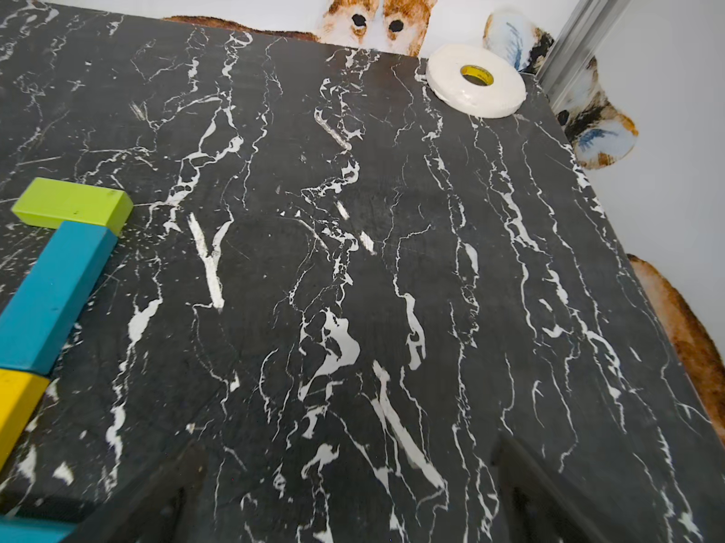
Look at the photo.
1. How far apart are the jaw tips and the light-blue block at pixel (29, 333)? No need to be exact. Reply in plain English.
The light-blue block at pixel (29, 333) is 8 in away.
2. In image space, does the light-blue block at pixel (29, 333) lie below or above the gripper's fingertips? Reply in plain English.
In the 2D image, the light-blue block at pixel (29, 333) is above the gripper's fingertips.
